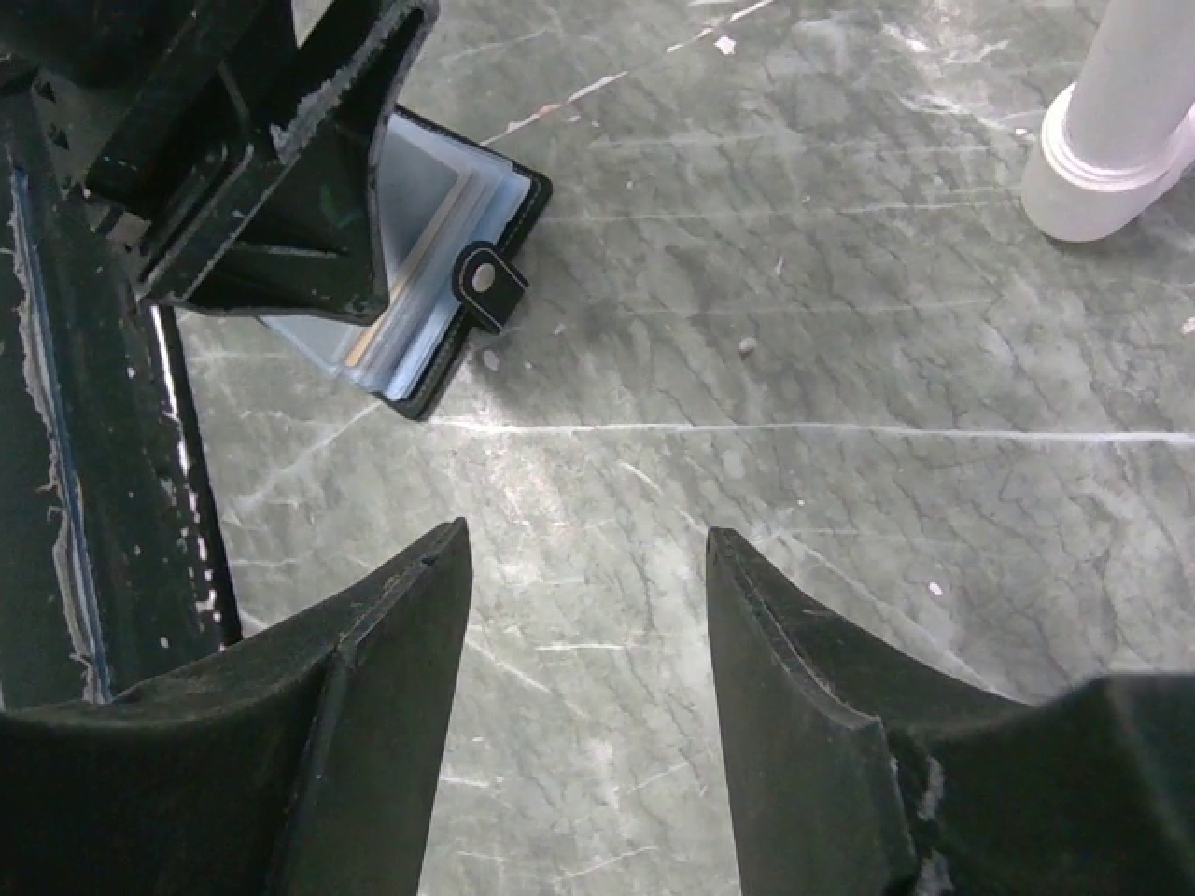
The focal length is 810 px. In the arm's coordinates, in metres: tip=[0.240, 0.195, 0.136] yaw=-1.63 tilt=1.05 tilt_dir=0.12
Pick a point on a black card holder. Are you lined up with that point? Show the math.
Black card holder: pixel (486, 290)
Going straight down, the gripper lands at: (710, 556)
Gap right in the picture ≈ -0.070 m
Gap up in the picture ≈ 0.090 m
Picture right, in the arm's axes = (cos(yaw), sin(yaw)) = (cos(-1.63), sin(-1.63)) = (-0.059, -0.998)
Picture up, in the arm's axes = (-sin(yaw), cos(yaw)) = (0.998, -0.059)
Move = gap right × picture right + gap up × picture up = -0.070 × (-0.059, -0.998) + 0.090 × (0.998, -0.059) = (0.094, 0.065) m
Goal = tip + move = (0.240, 0.195) + (0.094, 0.065) = (0.334, 0.260) m
Distance to move = √(0.094² + 0.065²) = 0.114 m
Lined up (within 0.02 m)? 0.114 ≥ 0.02, so no
